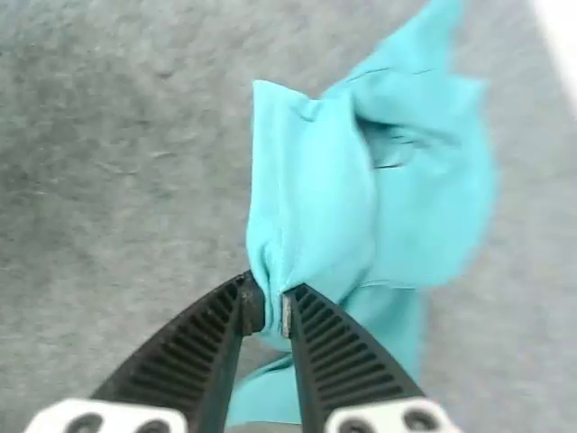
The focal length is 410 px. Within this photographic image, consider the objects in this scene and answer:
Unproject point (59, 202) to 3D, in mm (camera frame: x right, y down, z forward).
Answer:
(-144, -9, 246)

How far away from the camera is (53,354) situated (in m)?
0.246

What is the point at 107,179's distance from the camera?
0.254m

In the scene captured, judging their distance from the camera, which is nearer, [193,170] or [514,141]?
[193,170]

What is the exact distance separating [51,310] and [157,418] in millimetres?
215

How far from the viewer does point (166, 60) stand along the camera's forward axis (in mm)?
264

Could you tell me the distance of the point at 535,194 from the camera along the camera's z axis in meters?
0.364

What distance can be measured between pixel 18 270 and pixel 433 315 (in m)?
0.294

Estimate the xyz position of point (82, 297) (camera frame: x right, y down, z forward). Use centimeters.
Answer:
(-13.2, 4.9, 25.1)

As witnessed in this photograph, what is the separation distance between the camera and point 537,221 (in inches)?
14.40

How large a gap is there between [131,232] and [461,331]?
27.0cm

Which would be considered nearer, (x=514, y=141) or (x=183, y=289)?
(x=183, y=289)

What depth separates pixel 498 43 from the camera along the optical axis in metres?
0.346

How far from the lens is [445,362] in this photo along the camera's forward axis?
1.104 ft

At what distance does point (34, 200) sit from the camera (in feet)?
0.794

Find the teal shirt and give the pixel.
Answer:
[379,207]

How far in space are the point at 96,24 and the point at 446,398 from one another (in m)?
0.374
